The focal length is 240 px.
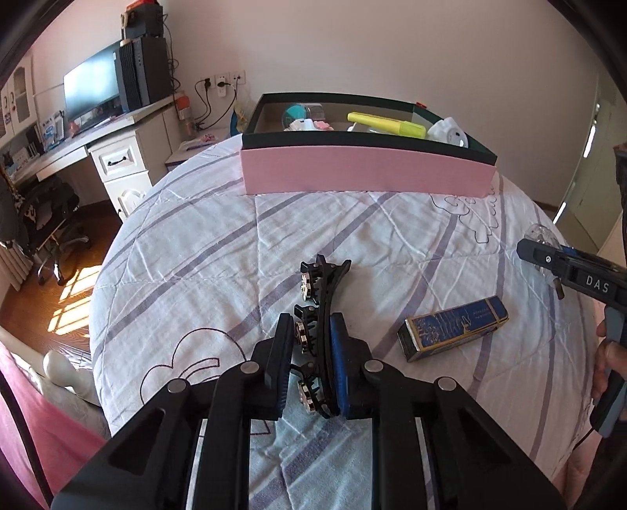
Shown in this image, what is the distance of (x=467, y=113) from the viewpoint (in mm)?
1165

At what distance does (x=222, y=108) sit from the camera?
110.8 centimetres

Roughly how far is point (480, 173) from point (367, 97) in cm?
24.7

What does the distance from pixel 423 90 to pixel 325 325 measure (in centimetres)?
160.2

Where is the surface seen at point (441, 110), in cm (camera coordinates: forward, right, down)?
(117.6, 86.1, -96.4)

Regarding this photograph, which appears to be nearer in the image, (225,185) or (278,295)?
(278,295)

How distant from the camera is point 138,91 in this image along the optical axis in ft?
2.287

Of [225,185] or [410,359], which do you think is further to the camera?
[225,185]

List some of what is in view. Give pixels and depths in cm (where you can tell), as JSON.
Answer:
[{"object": "striped quilt", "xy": [392, 243], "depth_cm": 17.4}, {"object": "monitor", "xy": [92, 91]}, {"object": "black hair clip", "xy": [319, 314], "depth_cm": 11.9}]

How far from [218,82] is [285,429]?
1460 millimetres

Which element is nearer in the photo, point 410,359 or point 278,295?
point 410,359

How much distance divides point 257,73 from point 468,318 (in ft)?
4.609

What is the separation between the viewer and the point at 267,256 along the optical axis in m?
0.159

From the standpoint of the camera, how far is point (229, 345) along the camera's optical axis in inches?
4.49

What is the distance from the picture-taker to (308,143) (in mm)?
189

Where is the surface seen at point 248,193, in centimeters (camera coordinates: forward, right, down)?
(21.7, -5.6, -6.1)

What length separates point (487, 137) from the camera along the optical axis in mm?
1284

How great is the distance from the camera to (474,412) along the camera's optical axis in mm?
47
